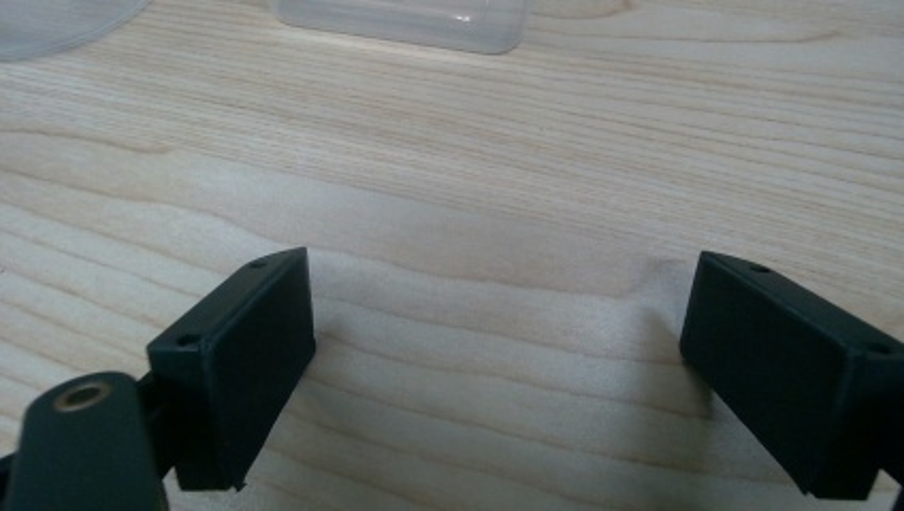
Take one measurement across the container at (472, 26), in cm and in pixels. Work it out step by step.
Actual size: about 7.2 cm
Edge pixels: (301, 26), (523, 26)
Size in pixels = 523 - 301 = 222 px
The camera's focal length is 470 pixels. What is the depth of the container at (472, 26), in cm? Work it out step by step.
Depth = focal length * actual size / size in pixels = 470 * 7.2 / 222 = 15.2 cm
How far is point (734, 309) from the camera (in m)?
0.078
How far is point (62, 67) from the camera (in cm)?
14.3
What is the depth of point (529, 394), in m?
0.095
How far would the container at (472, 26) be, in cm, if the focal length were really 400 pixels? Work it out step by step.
Depth = focal length * actual size / size in pixels = 400 * 7.2 / 222 = 13.0 cm
